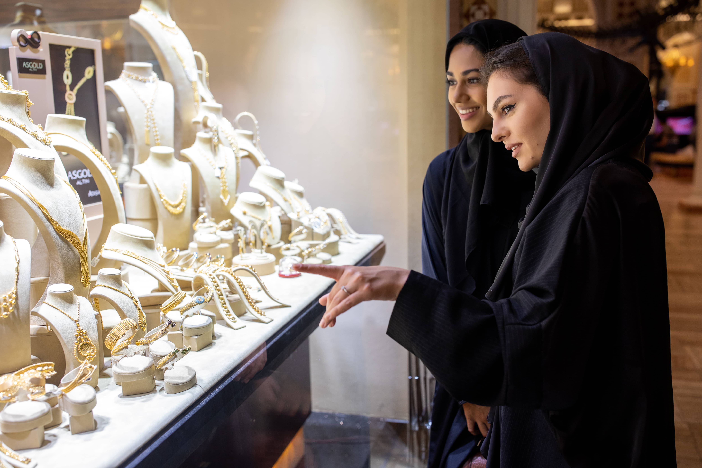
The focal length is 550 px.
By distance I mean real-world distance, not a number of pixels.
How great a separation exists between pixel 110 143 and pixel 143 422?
2.27 m

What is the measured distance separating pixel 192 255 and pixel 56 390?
894 millimetres

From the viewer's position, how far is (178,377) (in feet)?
3.87

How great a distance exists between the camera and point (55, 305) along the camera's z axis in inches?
44.8

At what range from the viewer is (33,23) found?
2.36 meters

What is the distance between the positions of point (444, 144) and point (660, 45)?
10347mm

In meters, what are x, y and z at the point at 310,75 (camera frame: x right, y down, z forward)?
(-0.23, -0.91, 3.17)

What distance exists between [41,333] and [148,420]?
0.35 metres

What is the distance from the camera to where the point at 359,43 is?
309 cm

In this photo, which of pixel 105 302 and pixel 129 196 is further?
pixel 129 196

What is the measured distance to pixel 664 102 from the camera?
44.0 ft

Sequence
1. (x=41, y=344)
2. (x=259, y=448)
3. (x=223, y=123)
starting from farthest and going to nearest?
(x=223, y=123) → (x=259, y=448) → (x=41, y=344)

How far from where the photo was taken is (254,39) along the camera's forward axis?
10.4 feet

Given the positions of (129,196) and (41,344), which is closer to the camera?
(41,344)

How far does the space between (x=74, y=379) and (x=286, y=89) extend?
2440 millimetres

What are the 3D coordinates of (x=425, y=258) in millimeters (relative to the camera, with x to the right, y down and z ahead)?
(237, 77, 1757)

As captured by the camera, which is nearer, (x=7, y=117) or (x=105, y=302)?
(x=7, y=117)

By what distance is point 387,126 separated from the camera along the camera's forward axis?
3.14m

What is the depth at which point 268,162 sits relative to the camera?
293 centimetres

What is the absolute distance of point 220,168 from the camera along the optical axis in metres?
2.30

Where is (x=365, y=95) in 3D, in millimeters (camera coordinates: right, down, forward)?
(83, -786, 3137)

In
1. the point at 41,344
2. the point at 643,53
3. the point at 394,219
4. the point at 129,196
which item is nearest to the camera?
the point at 41,344

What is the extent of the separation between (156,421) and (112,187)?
89 centimetres
